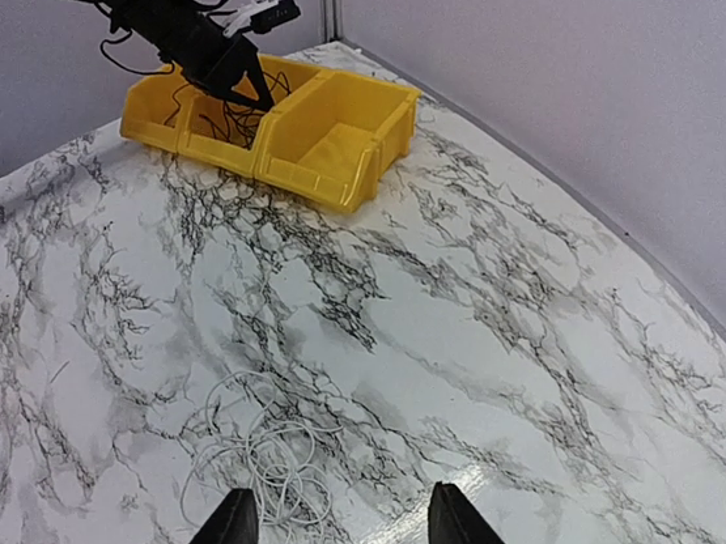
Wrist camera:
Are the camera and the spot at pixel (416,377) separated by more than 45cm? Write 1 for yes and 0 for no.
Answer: 0
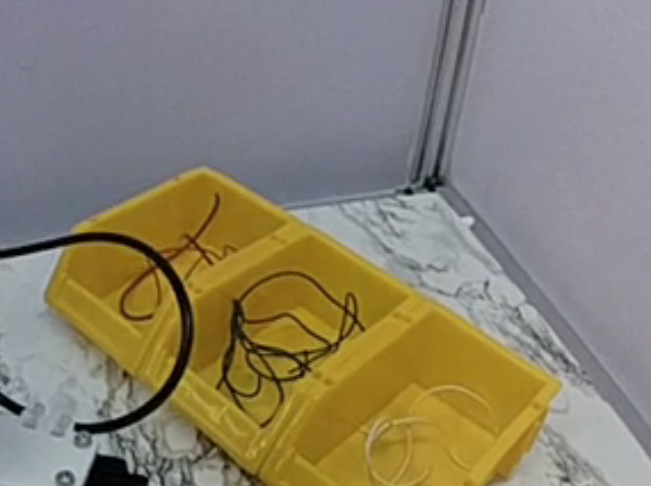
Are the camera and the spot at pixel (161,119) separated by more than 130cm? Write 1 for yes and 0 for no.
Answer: 0
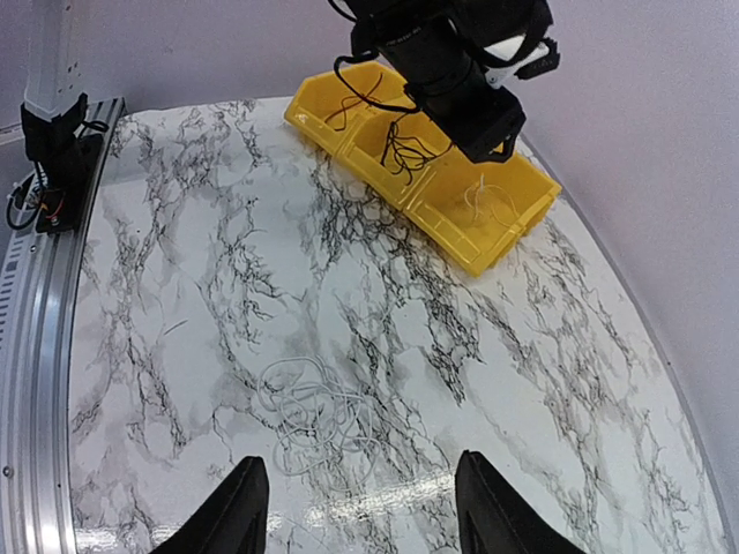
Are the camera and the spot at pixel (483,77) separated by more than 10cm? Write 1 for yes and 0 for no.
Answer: 1
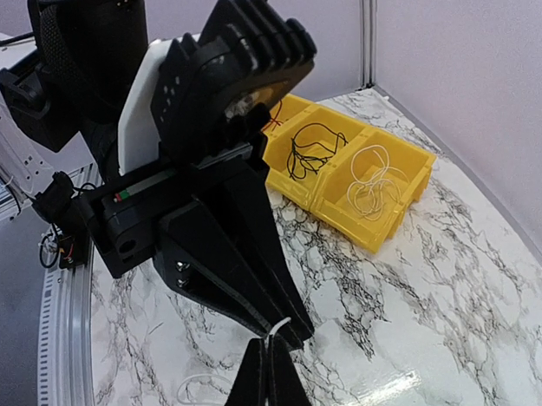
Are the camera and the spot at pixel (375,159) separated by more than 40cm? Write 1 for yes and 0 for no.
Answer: 1
